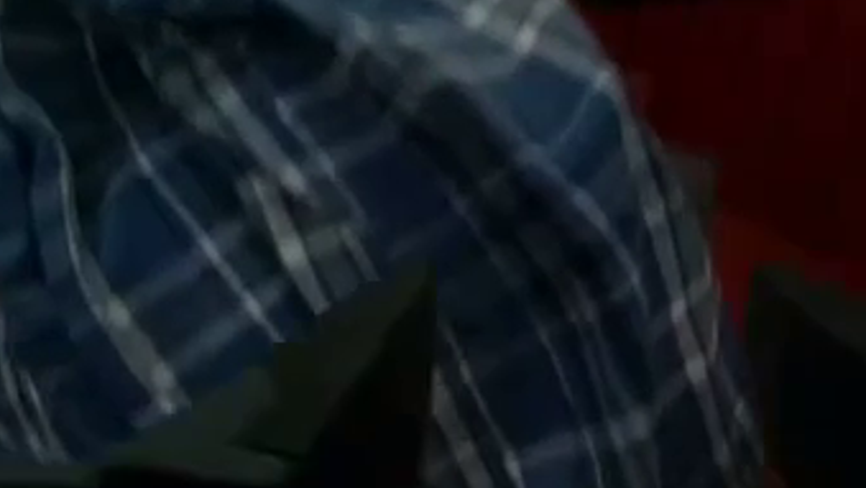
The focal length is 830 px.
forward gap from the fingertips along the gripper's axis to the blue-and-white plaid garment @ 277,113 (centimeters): 9.5
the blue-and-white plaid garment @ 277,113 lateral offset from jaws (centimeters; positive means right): -7.0
